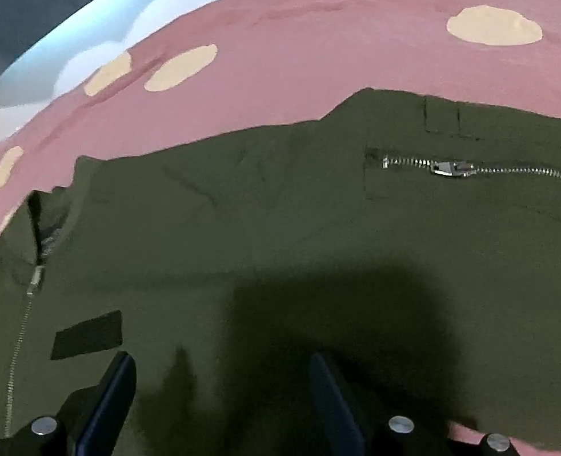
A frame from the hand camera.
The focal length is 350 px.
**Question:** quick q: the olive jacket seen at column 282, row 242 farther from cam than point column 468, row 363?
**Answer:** Yes

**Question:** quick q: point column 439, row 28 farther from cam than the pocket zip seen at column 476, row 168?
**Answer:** Yes

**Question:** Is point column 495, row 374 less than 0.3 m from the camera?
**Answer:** Yes

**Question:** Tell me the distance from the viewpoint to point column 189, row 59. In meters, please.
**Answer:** 0.415 m

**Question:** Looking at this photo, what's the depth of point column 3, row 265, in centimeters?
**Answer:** 28.5 cm

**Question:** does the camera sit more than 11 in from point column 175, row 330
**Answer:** No

